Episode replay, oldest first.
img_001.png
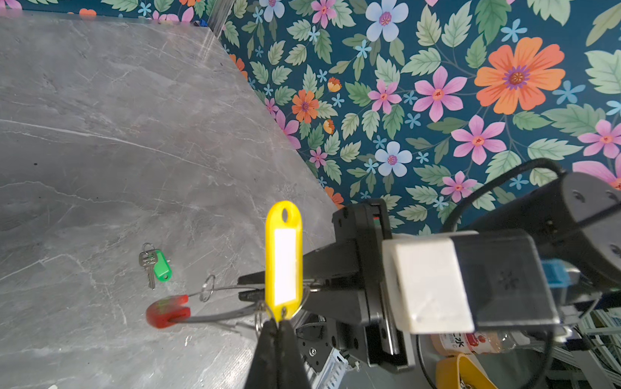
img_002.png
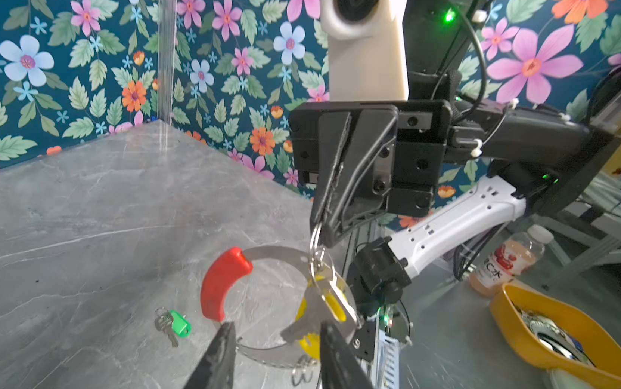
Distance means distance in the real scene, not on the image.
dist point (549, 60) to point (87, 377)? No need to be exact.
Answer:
Roughly 90cm in a straight line.
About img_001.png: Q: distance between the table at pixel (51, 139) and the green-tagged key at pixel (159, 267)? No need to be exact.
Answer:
Around 24cm.
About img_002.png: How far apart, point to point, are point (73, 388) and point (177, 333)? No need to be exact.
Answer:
Around 13cm.
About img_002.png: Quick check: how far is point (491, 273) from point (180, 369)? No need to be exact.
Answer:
71cm
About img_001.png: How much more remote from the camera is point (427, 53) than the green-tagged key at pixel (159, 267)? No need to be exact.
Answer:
Depth difference is 20cm.
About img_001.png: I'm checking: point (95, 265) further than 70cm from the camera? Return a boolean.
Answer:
False
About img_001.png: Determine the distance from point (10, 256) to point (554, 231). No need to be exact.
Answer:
Roughly 50cm in a straight line.
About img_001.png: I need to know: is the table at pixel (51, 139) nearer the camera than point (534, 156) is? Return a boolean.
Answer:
True
